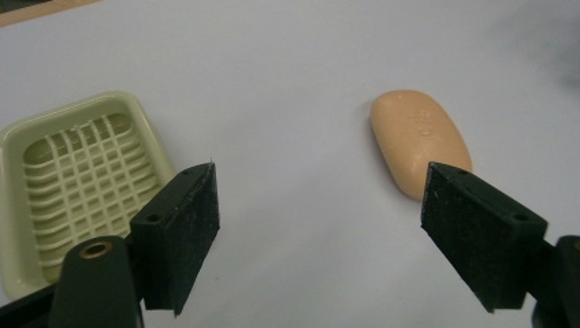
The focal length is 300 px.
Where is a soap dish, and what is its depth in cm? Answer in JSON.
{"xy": [77, 182], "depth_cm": 17.7}
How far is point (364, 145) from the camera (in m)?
0.219
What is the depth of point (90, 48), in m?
0.272
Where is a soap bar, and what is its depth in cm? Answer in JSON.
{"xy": [419, 141], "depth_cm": 19.1}
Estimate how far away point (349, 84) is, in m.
0.255
